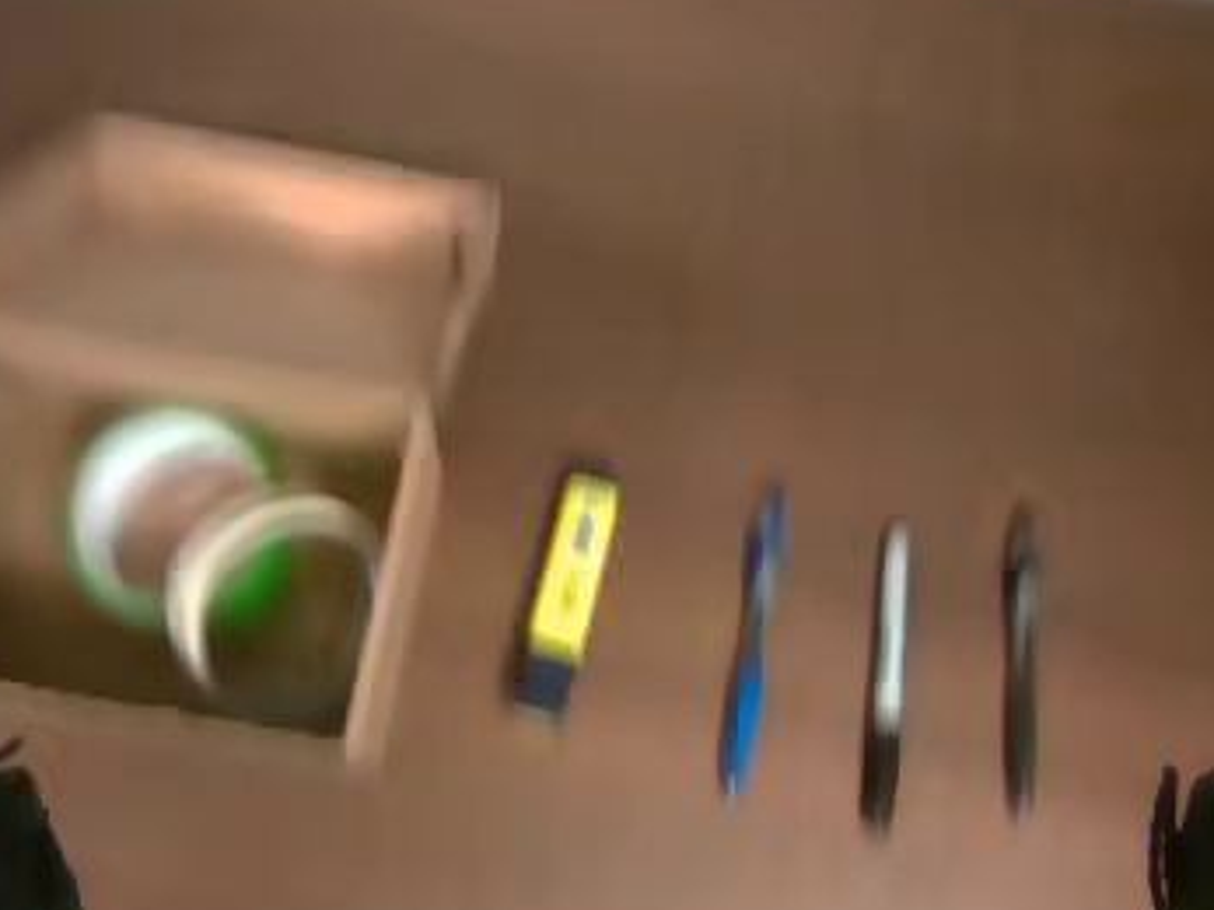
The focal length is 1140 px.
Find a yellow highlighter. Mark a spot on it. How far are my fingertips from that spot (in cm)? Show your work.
Where the fingertips would meet: pixel (613, 832), depth ≈ 9.5 cm
Yellow highlighter: pixel (561, 621), depth ≈ 51.2 cm
Forward = object depth - fingertip depth = 51.2 - 9.5 = 41.7 cm
Right of the fingertips ≈ -2.4 cm
Down from the fingertips ≈ 5.8 cm
Straight-line distance = √(forward² + right² + down²) = √(41.7² + (-2.4)² + 5.8²) = 42.2 cm
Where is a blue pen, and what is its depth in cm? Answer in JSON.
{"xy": [760, 554], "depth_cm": 54.3}
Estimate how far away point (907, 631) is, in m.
0.539
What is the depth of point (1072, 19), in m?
0.667
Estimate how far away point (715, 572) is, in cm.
54.0
